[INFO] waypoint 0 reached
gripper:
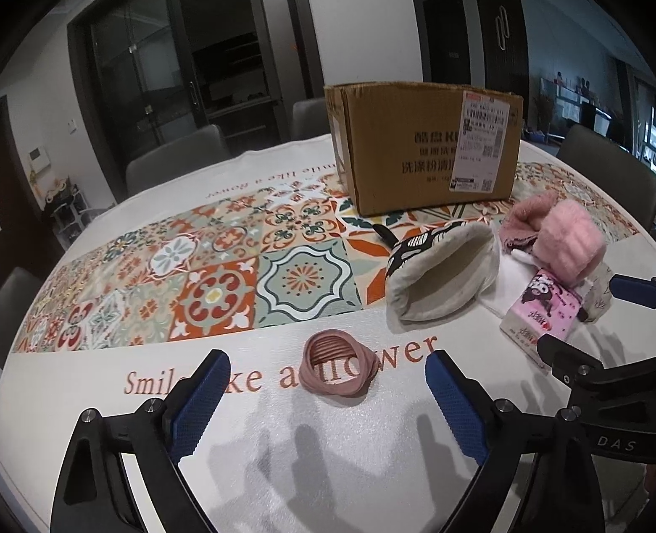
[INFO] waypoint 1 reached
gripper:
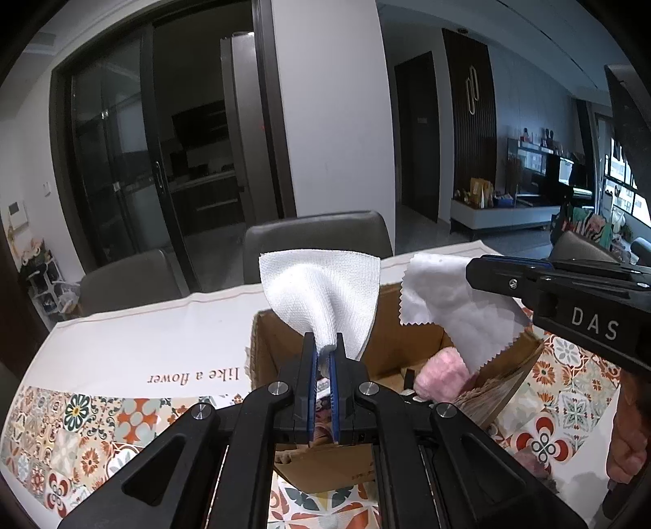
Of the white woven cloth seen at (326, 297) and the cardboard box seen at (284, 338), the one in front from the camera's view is the white woven cloth.
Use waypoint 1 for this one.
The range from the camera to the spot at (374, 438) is 6.6 cm.
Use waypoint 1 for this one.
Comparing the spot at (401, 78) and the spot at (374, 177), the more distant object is the spot at (401, 78).
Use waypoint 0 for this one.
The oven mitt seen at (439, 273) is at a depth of 17.1 cm.
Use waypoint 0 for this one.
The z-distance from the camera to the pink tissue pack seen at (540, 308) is 13.6 cm.
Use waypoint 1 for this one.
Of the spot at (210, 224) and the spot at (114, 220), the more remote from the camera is the spot at (210, 224).
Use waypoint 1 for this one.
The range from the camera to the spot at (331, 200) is 131.1 cm.
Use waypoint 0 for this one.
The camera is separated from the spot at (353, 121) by 21.8 cm.
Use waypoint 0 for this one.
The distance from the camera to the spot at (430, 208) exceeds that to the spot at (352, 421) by 15.9 cm.
